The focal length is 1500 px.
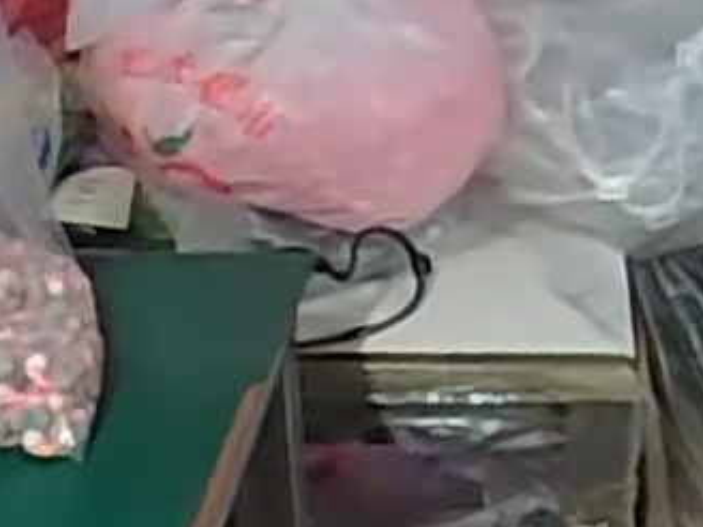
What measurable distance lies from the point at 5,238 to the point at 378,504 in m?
0.309

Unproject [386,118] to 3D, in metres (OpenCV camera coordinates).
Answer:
(0.020, -0.084, 0.871)

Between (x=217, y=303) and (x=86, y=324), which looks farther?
(x=217, y=303)

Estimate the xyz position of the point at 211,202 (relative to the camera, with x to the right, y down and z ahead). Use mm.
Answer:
(-83, -36, 881)

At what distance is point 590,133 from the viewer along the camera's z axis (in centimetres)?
96.8

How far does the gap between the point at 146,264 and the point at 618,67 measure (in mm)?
344

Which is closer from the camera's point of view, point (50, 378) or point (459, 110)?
point (50, 378)

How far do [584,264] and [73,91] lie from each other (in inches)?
13.92

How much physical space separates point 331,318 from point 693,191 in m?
0.235

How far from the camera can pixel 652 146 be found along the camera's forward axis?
3.057ft

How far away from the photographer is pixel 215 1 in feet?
2.820

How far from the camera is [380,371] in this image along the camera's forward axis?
87.5 centimetres

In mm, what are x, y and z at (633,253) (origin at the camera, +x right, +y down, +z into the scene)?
(175, -6, 945)

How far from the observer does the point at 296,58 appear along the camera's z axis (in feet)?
2.784

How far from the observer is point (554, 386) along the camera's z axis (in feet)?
2.843

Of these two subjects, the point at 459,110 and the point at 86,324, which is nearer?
the point at 86,324

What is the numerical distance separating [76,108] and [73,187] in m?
0.069

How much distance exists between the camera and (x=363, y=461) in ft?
2.959

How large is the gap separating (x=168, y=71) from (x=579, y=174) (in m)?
0.290

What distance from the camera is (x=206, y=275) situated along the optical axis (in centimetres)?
84.8

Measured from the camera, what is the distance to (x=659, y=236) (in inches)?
36.96
